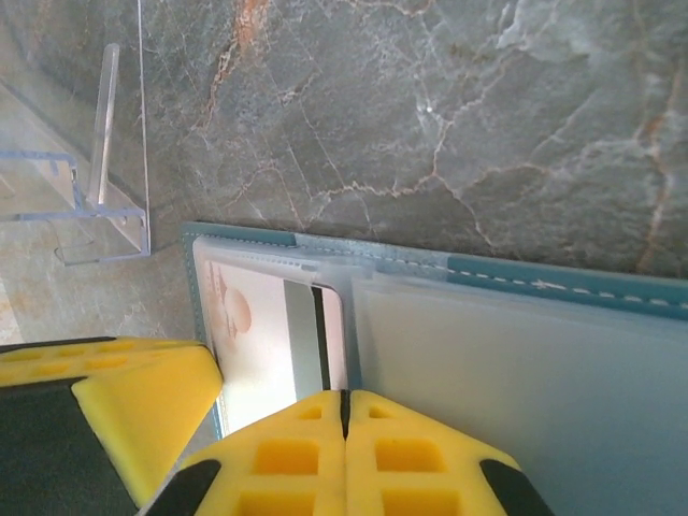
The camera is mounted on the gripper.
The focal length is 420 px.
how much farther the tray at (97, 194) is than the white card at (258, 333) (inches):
3
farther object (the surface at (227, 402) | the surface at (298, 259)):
surface at (227, 402)
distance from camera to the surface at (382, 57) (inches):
3
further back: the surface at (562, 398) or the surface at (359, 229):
surface at (359, 229)
